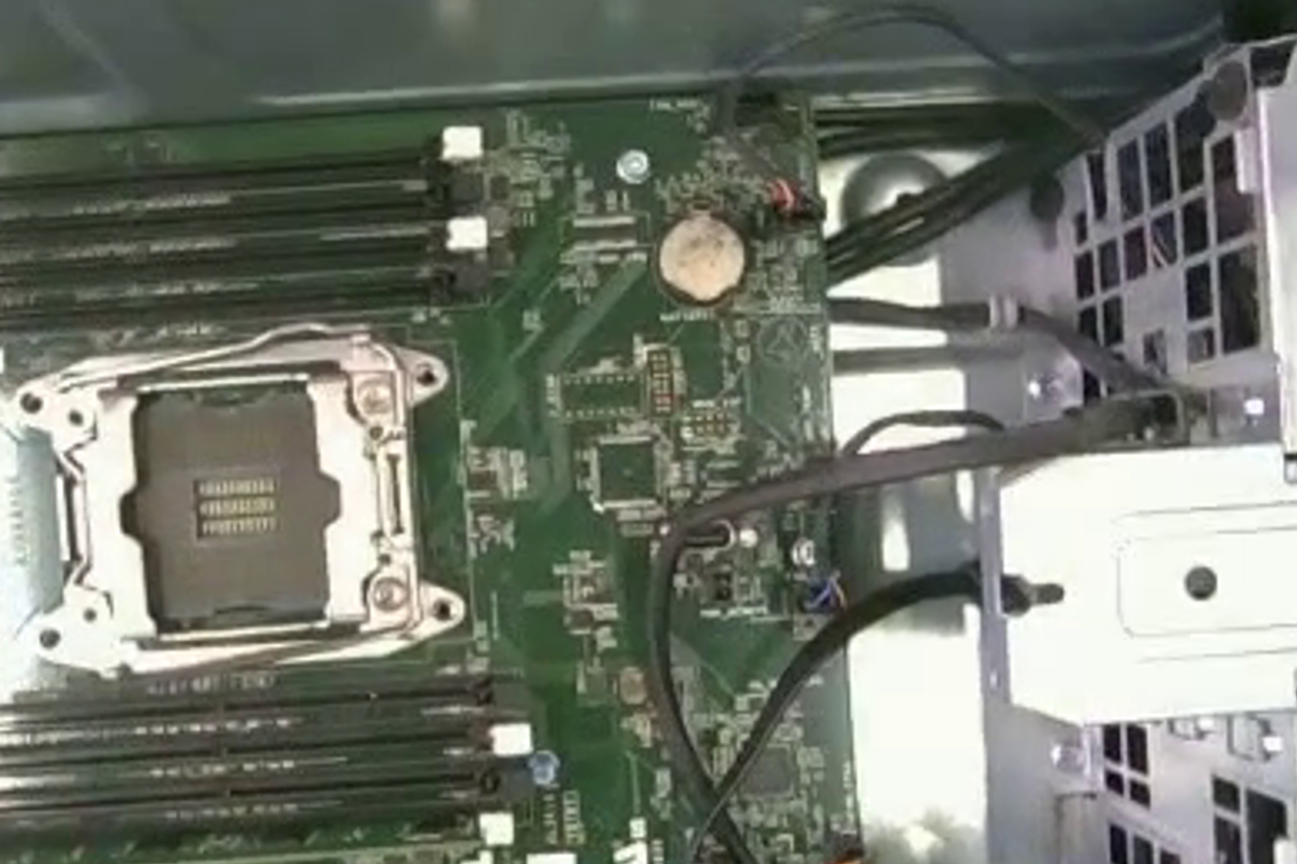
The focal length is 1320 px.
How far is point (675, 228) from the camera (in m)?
0.310
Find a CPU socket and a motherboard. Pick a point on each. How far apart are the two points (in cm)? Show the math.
CPU socket: pixel (235, 475), depth ≈ 31.0 cm
Motherboard: pixel (108, 542), depth ≈ 30.7 cm
Offset across the image ≈ 3.3 cm
Depth offset = 31.0 − 30.7 = 0.3 cm
Straight-line distance = √(offset across the image² + depth offset²) = √(3.3² + 0.3²) = 3.3 cm
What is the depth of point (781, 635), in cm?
31.4
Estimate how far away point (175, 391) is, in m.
0.310
